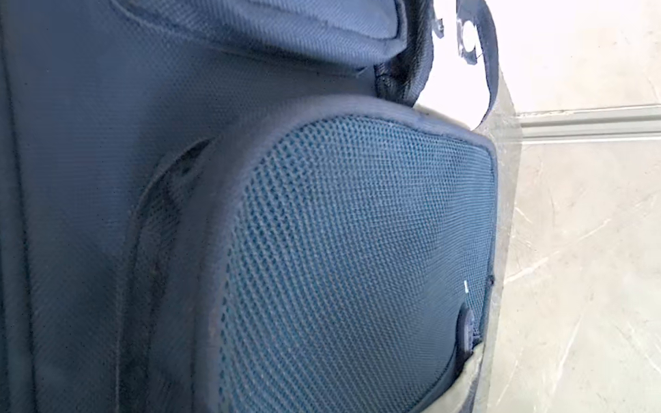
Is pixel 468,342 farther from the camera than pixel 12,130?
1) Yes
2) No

1

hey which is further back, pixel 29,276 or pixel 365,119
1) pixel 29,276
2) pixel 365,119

2

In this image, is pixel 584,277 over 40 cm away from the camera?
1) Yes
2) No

1

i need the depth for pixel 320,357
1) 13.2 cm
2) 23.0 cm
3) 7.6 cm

1

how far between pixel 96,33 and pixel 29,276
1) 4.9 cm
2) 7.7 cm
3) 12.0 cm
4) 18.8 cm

1

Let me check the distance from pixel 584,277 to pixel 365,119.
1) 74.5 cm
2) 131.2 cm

1

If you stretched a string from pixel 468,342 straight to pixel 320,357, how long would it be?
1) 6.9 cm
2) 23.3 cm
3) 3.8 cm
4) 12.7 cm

4

